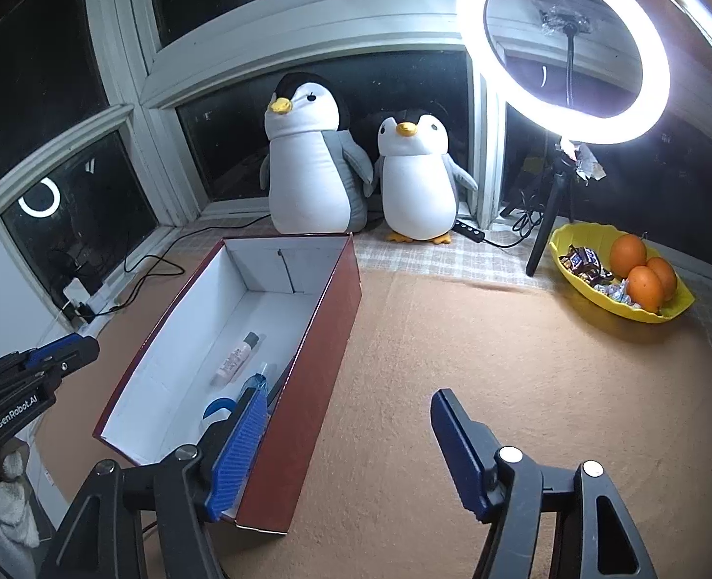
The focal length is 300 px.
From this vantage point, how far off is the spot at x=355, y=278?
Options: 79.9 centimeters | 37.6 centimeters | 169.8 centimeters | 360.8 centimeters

37.6 centimeters

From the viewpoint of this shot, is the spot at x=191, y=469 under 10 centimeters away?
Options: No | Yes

Yes

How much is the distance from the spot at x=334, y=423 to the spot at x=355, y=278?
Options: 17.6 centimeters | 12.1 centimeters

17.6 centimeters

